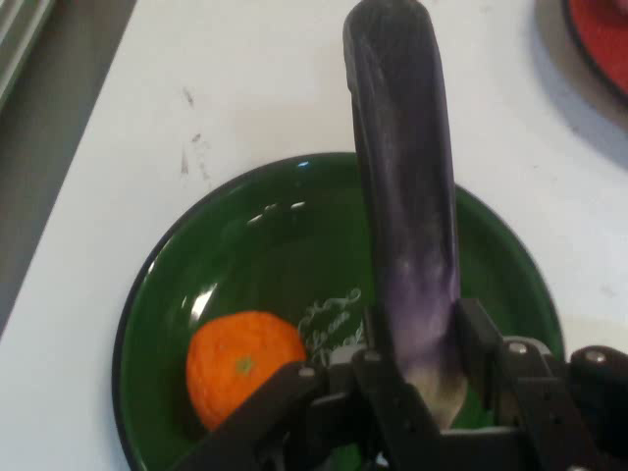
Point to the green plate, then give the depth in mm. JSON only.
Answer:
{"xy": [284, 246], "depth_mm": 347}

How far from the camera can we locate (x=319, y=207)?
0.35 m

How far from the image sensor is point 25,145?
0.41 metres

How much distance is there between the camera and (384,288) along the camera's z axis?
7.15 inches

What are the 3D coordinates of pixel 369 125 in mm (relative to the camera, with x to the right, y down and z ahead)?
(17, -34, 182)

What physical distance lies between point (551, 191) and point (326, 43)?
18.5cm

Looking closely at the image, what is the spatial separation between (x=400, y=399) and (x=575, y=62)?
36.7 cm

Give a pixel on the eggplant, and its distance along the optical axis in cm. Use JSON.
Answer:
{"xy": [406, 206], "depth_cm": 18.2}

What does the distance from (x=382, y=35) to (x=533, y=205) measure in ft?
0.70

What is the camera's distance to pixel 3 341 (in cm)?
33.5

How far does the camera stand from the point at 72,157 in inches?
15.66

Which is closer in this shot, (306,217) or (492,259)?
(492,259)

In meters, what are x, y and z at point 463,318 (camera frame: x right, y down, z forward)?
(0.043, 0.024, 0.171)

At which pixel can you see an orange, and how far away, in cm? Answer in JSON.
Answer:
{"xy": [242, 365], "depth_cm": 27.1}

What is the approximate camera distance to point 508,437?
10.9cm

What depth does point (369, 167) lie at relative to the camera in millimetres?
183

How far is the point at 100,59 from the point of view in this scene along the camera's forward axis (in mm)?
440

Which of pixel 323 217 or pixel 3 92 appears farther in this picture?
pixel 3 92

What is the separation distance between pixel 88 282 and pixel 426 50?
0.25 m
